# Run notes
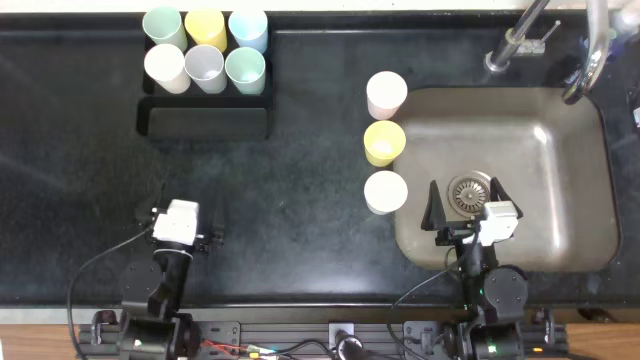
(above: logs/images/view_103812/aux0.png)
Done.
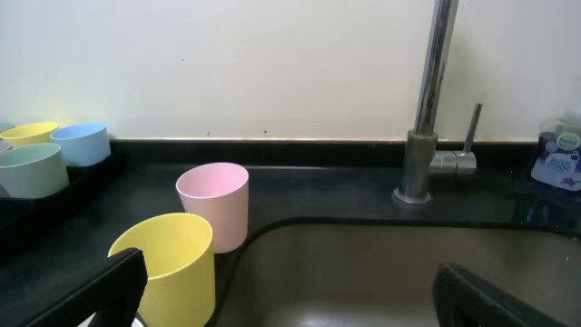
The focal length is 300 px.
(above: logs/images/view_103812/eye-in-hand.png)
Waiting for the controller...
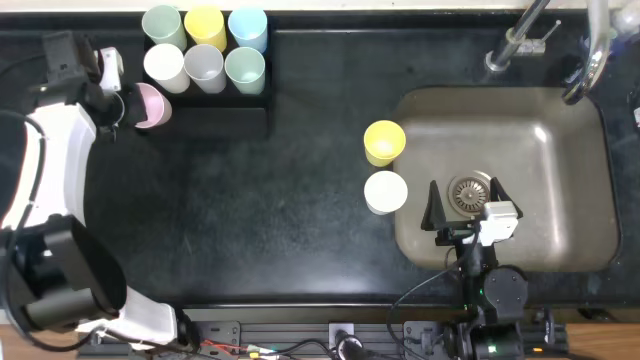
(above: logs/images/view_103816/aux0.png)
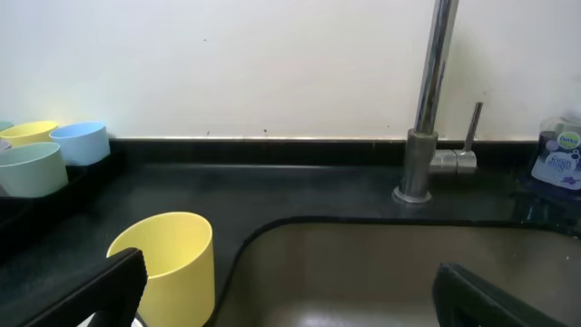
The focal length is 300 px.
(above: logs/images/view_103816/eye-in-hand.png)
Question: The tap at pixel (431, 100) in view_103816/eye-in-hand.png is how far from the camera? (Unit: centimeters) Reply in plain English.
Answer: Roughly 35.6 centimeters from the viewpoint.

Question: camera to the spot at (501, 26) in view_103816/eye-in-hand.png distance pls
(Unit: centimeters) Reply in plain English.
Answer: About 41.0 centimeters.

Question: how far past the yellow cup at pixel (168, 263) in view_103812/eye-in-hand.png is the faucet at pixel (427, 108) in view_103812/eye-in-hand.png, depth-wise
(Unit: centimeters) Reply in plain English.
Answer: Something like 9.8 centimeters.

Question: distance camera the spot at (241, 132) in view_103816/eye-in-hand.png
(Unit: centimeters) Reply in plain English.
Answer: Roughly 51.2 centimeters from the viewpoint.

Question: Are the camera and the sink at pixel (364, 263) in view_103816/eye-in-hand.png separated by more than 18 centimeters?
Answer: yes

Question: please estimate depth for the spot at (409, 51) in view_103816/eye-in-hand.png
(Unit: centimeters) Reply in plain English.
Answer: About 43.3 centimeters from the camera.

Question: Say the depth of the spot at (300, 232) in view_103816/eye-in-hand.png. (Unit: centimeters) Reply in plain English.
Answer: It's about 38.5 centimeters away.

